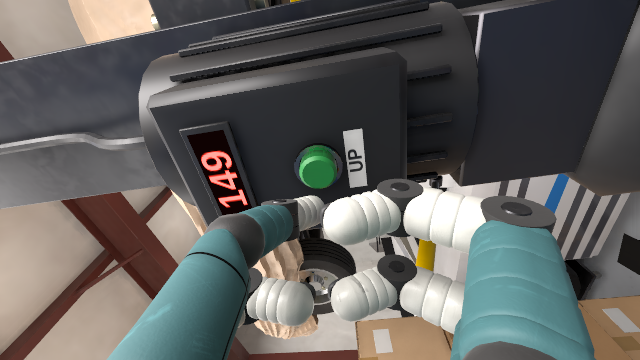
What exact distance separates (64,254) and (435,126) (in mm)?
3913

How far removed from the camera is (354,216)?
83mm

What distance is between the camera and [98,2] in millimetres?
895

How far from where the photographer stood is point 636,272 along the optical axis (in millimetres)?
1471

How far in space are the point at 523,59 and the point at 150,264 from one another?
403.3cm

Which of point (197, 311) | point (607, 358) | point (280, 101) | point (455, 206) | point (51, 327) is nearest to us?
point (197, 311)

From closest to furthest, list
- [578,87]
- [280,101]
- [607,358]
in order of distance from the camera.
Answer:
1. [280,101]
2. [578,87]
3. [607,358]

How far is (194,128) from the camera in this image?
0.16m

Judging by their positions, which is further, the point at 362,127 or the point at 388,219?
the point at 362,127

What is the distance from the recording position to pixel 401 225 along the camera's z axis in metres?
0.09

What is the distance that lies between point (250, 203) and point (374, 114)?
10.5cm

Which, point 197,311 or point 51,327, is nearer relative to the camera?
point 197,311

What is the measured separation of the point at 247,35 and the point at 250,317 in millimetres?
229

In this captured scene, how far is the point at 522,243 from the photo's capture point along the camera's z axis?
2.34 inches

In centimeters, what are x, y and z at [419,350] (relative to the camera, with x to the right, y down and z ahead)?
(51.5, 88.3, 134.2)

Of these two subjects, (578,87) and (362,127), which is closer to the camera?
(362,127)

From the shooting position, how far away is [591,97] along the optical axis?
0.20 m

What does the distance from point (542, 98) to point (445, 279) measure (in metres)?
0.19

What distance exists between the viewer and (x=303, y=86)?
148 millimetres

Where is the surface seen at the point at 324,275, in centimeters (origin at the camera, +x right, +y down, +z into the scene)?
(3.1, 65.7, 178.4)

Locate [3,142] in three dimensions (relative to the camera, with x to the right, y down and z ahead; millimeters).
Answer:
(-500, -59, 410)

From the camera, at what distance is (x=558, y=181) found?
1306 mm

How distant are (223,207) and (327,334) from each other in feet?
18.74
